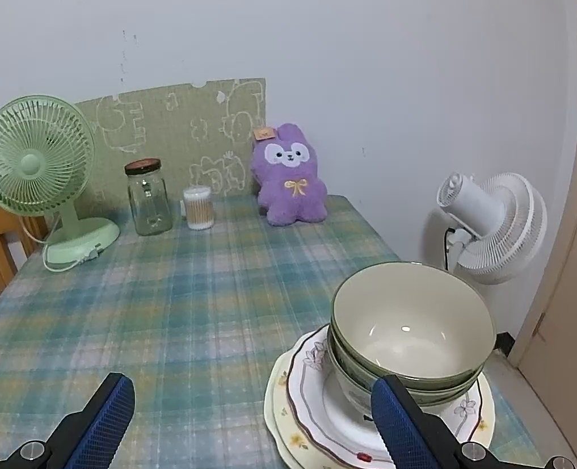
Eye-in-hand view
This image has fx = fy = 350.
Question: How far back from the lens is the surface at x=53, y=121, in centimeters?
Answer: Around 43.2 cm.

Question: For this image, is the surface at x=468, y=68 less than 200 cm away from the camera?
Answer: Yes

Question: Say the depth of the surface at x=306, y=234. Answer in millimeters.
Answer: About 638 mm from the camera.

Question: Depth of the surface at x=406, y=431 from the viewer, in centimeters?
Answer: That's 8.1 cm.

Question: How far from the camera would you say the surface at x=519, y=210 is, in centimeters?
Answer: Estimated at 67.3 cm.

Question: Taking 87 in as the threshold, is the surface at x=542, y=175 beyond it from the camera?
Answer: No

